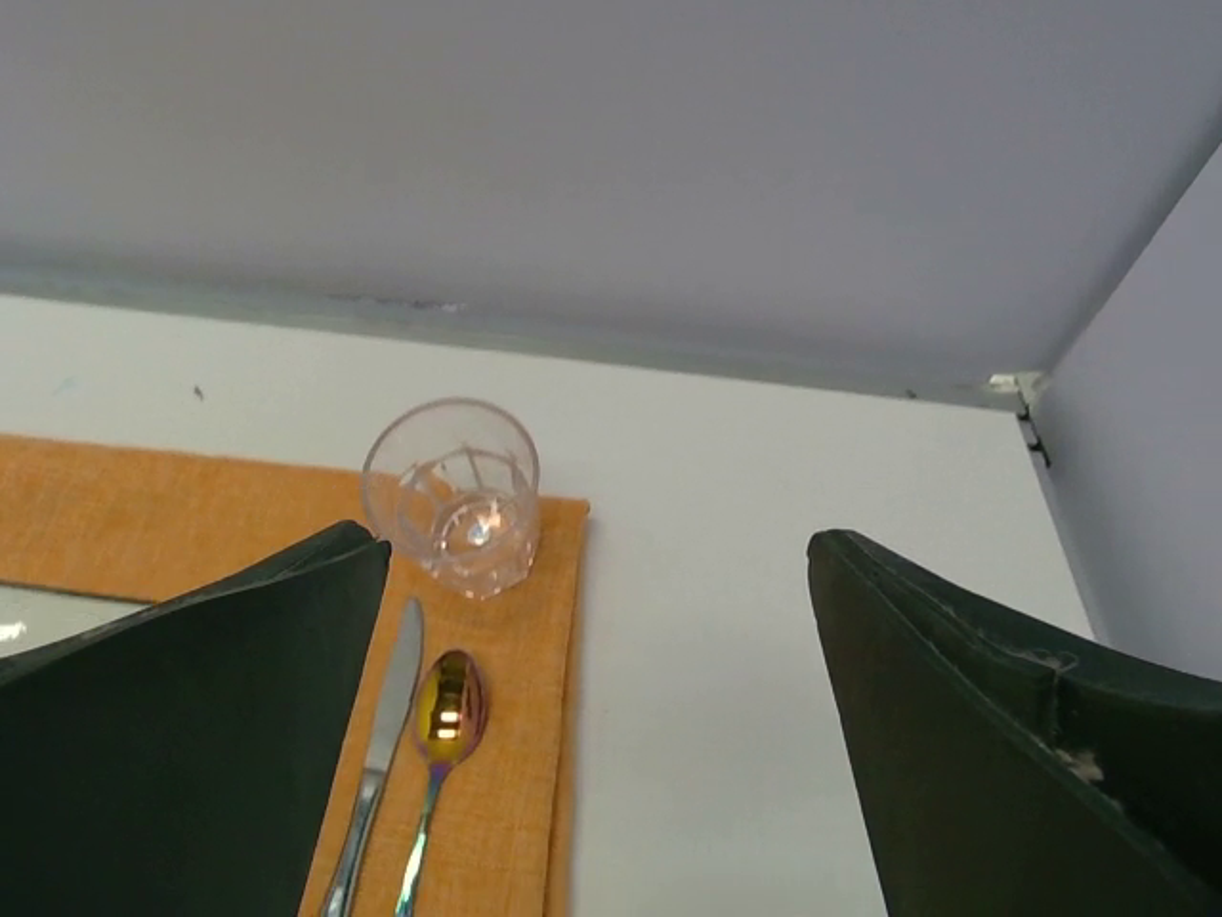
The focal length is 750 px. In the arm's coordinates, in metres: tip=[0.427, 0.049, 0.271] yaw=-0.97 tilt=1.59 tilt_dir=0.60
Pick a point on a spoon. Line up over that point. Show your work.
Spoon: pixel (447, 721)
Spot straight below the gripper: (556, 848)
Offset right in the image ≈ -0.054 m
Offset up in the image ≈ 0.050 m
Image right, in the arm's axes = (cos(yaw), sin(yaw)) = (cos(-0.97), sin(-0.97)) = (0.565, -0.825)
Image up, in the arm's axes = (-sin(yaw), cos(yaw)) = (0.825, 0.565)
Move = offset right * image right + offset up * image up = -0.054 * (0.565, -0.825) + 0.050 * (0.825, 0.565) = (0.011, 0.073) m
Target = tip + move = (0.427, 0.049) + (0.011, 0.073) = (0.438, 0.122) m
Length of the move = sqrt(0.011^2 + 0.073^2) = 0.074 m
Lined up to begin with (within 0.02 m)? 0.074 >= 0.02, so no
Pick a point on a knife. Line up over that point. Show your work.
Knife: pixel (405, 658)
Spot straight below the gripper: (556, 848)
Offset right in the image ≈ -0.080 m
Offset up in the image ≈ 0.088 m
Image right, in the arm's axes = (cos(yaw), sin(yaw)) = (cos(-0.97), sin(-0.97)) = (0.565, -0.825)
Image up, in the arm's axes = (-sin(yaw), cos(yaw)) = (0.825, 0.565)
Move = offset right * image right + offset up * image up = -0.080 * (0.565, -0.825) + 0.088 * (0.825, 0.565) = (0.027, 0.116) m
Target = tip + move = (0.427, 0.049) + (0.027, 0.116) = (0.454, 0.165) m
Length of the move = sqrt(0.027^2 + 0.116^2) = 0.119 m
Lined up to begin with (within 0.02 m)? 0.119 >= 0.02, so no
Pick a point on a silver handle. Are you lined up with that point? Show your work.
Silver handle: pixel (367, 793)
Spot straight below the gripper: (556, 848)
Offset right in the image ≈ -0.087 m
Offset up in the image ≈ 0.022 m
Image right, in the arm's axes = (cos(yaw), sin(yaw)) = (cos(-0.97), sin(-0.97)) = (0.565, -0.825)
Image up, in the arm's axes = (-sin(yaw), cos(yaw)) = (0.825, 0.565)
Move = offset right * image right + offset up * image up = -0.087 * (0.565, -0.825) + 0.022 * (0.825, 0.565) = (-0.031, 0.084) m
Target = tip + move = (0.427, 0.049) + (-0.031, 0.084) = (0.396, 0.133) m
Length of the move = sqrt((-0.031)^2 + 0.084^2) = 0.090 m
Lined up (within 0.02 m)? 0.090 >= 0.02, so no
